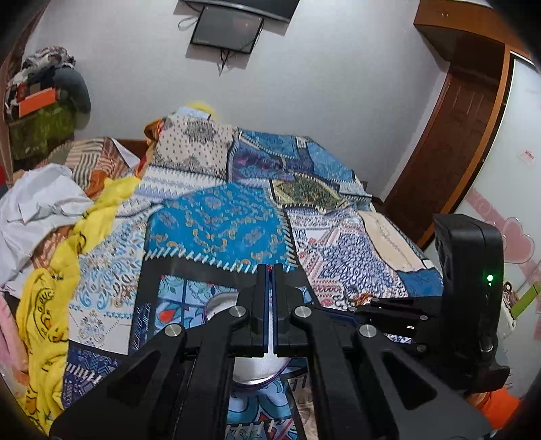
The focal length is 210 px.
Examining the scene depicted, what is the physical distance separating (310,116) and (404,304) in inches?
62.88

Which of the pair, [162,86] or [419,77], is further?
[419,77]

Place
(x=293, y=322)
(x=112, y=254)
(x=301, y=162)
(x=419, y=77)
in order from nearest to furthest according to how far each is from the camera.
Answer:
(x=293, y=322), (x=112, y=254), (x=301, y=162), (x=419, y=77)

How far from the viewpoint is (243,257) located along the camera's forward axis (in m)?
0.290

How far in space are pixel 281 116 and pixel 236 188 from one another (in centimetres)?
120.5

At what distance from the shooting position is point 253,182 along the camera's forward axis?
0.509 meters

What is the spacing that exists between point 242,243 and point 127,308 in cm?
18.7

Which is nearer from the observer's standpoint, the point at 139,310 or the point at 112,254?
the point at 139,310

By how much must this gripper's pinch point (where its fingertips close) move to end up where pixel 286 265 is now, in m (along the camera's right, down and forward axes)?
(0.022, 0.036, 0.172)

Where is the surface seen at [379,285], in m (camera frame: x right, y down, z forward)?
(0.155, 0.097, 0.259)

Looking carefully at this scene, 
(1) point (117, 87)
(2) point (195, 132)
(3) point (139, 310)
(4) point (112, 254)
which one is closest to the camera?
(3) point (139, 310)

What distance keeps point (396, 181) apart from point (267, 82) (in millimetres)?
1752

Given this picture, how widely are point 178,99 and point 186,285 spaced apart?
1.384m

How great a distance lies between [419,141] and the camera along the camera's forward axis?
1.716 m

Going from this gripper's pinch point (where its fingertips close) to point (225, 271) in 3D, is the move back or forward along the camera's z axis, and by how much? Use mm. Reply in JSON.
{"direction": "forward", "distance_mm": 127}

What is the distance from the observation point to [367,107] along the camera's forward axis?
1.483m

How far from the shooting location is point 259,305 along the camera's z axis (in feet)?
0.284

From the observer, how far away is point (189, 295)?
0.681 feet

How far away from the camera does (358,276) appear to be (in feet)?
0.858

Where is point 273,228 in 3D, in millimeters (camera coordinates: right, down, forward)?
(3, 16, 343)

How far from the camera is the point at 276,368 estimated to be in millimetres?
150

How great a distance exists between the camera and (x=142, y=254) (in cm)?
23.1

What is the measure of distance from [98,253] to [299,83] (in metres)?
1.538

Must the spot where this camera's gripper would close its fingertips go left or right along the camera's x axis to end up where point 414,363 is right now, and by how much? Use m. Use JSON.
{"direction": "right", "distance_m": 0.047}

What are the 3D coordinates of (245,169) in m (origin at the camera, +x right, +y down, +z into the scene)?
(-0.081, -0.158, 0.649)

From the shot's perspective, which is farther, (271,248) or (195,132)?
(195,132)

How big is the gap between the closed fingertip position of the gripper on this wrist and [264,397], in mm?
135
